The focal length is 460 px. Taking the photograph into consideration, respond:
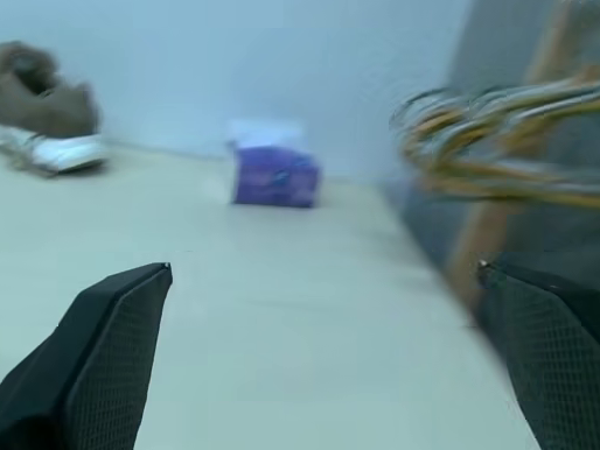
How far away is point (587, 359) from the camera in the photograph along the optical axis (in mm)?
69

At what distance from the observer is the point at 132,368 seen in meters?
0.08

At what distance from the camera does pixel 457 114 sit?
0.40 m

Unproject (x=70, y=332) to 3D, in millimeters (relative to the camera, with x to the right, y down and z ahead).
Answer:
(-35, 16, 67)

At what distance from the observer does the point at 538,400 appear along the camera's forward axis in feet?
0.27

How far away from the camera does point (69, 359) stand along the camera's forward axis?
0.06 metres

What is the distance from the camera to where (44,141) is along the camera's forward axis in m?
0.55

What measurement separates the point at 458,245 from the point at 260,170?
268 millimetres

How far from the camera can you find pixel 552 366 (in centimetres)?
7.8

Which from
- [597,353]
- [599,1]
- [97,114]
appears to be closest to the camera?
[597,353]

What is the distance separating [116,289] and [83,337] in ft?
0.04

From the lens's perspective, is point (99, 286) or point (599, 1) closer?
point (99, 286)

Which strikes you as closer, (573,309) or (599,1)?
(573,309)

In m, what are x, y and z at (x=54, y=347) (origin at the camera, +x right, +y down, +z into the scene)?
(-0.036, 0.018, 0.064)

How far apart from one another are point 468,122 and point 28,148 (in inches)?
19.65

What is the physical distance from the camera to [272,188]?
0.64m

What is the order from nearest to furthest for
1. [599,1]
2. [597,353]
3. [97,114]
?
1. [597,353]
2. [599,1]
3. [97,114]

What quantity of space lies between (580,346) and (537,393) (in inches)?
0.64

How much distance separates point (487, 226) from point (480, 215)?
28 millimetres

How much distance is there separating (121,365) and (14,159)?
1.968 ft

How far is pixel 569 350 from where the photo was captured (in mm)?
73

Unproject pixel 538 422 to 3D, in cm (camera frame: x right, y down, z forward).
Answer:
(4.3, 3.5, 8.2)
